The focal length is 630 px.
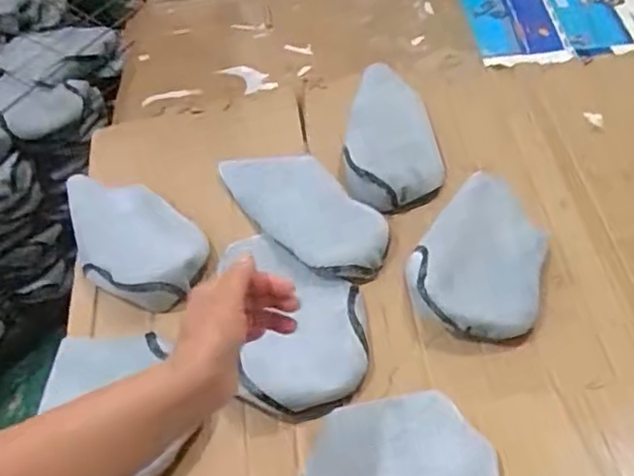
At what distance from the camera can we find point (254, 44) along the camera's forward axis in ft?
4.248

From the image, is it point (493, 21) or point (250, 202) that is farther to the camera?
point (493, 21)

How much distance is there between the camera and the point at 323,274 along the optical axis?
85.0 centimetres

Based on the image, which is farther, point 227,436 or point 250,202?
point 250,202

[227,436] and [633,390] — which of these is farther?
[227,436]

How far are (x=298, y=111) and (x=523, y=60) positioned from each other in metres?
0.419

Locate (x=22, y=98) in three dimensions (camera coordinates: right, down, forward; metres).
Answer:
(-0.622, -0.292, 1.375)

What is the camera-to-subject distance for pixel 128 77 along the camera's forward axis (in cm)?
144.2

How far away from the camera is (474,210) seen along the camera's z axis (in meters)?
0.884

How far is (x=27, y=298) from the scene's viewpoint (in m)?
1.501

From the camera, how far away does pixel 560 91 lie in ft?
3.478

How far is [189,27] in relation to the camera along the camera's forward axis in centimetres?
132.8

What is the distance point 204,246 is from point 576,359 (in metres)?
0.527

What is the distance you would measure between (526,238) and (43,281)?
114.0 centimetres

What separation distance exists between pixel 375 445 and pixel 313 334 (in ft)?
0.600

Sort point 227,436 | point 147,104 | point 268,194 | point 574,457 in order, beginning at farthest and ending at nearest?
point 147,104
point 268,194
point 227,436
point 574,457

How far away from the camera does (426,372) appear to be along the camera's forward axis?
2.545ft

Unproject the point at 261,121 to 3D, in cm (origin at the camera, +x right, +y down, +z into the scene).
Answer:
(-9.9, -20.8, 115.2)

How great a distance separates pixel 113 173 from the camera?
4.111 feet

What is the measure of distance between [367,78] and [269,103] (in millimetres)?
204

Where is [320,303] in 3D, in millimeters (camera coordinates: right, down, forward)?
(5, 85, 804)

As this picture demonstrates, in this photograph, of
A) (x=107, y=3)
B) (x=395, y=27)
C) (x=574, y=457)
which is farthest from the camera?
(x=107, y=3)

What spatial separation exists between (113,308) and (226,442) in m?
0.259
